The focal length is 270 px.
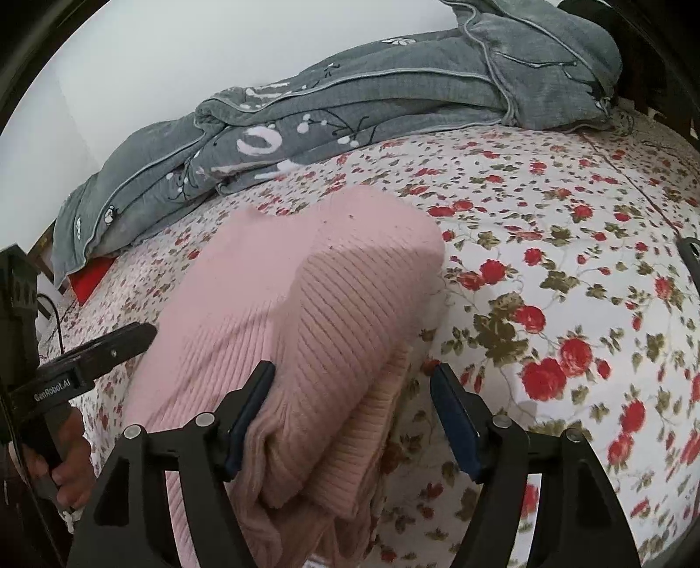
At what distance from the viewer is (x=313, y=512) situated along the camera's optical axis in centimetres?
8.1

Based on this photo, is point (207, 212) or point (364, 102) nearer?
point (364, 102)

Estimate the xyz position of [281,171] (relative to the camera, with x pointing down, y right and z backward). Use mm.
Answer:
(-240, -140, -463)

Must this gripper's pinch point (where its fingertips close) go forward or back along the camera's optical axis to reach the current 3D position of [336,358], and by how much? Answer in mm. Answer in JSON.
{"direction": "back", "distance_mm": 35}

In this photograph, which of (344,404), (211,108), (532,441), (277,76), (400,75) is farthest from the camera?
(277,76)

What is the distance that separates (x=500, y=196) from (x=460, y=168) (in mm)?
83

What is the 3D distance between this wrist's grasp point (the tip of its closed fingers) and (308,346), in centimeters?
4.3

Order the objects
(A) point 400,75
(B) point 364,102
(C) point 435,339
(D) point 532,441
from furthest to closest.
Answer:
(B) point 364,102 > (A) point 400,75 > (C) point 435,339 > (D) point 532,441

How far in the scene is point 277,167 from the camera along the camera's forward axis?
464 mm

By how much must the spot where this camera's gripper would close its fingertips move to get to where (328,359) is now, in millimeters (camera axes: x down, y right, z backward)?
(-14, -11, 35)

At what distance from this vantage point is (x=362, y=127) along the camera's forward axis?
413 mm

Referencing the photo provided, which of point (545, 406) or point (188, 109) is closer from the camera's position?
point (545, 406)

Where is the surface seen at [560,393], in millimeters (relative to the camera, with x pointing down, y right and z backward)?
(45, 96, -93)

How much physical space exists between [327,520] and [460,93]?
1.754ft

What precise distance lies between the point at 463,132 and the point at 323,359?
44.5 cm

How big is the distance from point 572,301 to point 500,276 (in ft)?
0.16

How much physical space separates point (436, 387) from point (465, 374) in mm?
24

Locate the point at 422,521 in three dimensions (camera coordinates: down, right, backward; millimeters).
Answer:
(105, 31, -91)

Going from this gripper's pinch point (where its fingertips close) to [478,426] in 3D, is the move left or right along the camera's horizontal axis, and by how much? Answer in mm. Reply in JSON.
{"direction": "right", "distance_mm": 37}

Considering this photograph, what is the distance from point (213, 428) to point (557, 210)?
0.27m

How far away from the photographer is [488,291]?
14.3 centimetres

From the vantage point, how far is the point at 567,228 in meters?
0.16

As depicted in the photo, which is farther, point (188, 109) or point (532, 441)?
point (188, 109)

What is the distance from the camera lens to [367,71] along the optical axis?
13.47 inches

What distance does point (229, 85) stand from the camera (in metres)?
0.59

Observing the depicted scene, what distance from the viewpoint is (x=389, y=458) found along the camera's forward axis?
0.11 m

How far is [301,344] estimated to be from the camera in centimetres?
9.6
